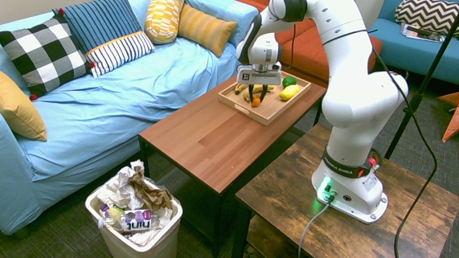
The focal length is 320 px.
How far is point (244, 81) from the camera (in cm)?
143.4
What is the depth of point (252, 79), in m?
1.429
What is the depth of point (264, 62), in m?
1.273
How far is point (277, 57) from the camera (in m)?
1.262
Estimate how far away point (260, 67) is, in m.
1.375
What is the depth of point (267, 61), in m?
1.271
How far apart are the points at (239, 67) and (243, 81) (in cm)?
6.4
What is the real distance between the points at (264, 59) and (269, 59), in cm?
2.1
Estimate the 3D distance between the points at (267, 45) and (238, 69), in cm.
20.9
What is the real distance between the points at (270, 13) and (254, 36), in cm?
10.6
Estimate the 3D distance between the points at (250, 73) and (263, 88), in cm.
10.0
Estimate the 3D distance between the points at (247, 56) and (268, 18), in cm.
19.1
